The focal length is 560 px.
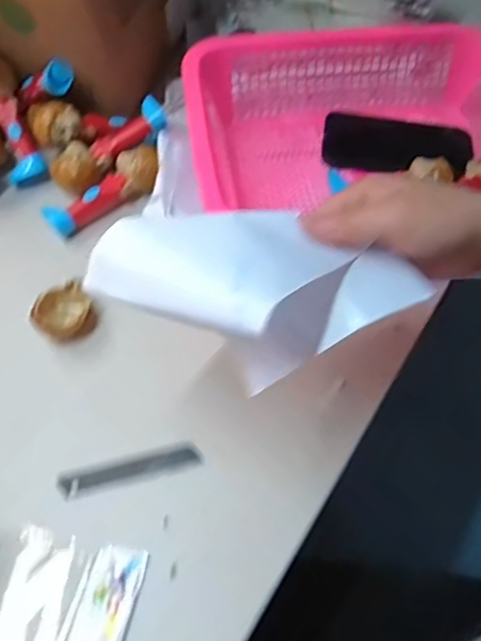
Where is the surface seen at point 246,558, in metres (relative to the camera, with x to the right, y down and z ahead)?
(0.007, 0.159, 0.418)

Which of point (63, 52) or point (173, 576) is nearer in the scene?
point (173, 576)

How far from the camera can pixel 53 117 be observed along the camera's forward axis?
55.0 centimetres

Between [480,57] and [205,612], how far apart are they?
0.554 meters

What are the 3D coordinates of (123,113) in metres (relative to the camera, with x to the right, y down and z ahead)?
(-0.127, -0.229, 0.607)

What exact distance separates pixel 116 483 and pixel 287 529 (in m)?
0.126

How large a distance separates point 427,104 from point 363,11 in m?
0.155

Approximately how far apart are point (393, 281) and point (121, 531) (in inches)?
9.98

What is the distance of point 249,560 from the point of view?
0.418 meters

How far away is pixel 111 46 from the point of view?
0.552m

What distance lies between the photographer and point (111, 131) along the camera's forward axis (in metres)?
0.583

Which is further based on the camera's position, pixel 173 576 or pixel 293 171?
pixel 293 171

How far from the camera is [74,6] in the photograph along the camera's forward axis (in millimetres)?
503

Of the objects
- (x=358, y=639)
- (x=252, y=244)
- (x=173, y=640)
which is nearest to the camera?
(x=252, y=244)

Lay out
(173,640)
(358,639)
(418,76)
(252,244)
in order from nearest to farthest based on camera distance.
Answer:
(252,244)
(173,640)
(358,639)
(418,76)

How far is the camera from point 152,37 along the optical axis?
2.057ft

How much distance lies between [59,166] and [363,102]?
0.333 m

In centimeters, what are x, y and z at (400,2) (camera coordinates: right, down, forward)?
(18.9, -37.7, 60.0)

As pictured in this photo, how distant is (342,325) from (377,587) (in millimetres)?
360

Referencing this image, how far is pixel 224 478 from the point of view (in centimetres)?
43.6

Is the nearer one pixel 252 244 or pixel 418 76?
pixel 252 244

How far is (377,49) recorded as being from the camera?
591 mm

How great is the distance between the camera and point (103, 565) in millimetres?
412
